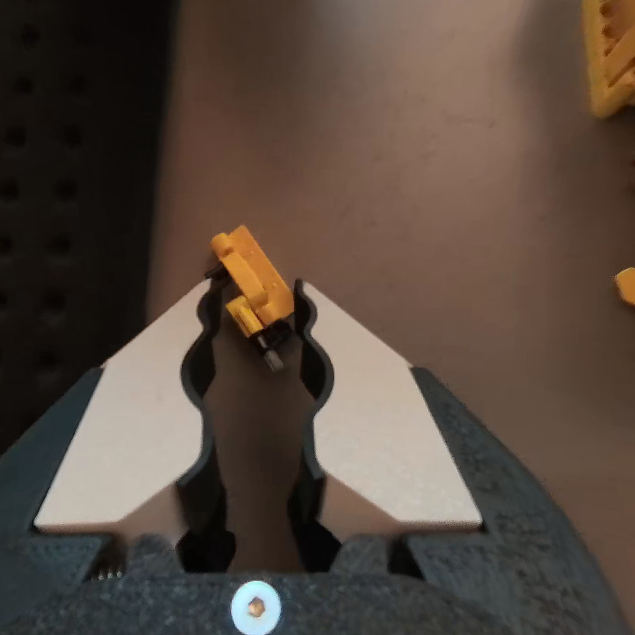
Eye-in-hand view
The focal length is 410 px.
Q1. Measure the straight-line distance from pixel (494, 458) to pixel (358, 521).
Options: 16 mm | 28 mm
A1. 28 mm

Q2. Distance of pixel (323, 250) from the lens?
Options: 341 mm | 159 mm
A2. 159 mm

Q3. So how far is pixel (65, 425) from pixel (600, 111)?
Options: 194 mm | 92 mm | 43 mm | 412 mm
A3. 194 mm

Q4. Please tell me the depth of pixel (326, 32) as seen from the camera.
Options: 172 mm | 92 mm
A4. 172 mm

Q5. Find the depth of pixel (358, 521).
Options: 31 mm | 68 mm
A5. 68 mm

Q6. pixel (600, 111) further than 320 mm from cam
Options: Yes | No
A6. No

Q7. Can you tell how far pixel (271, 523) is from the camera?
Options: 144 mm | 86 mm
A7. 144 mm

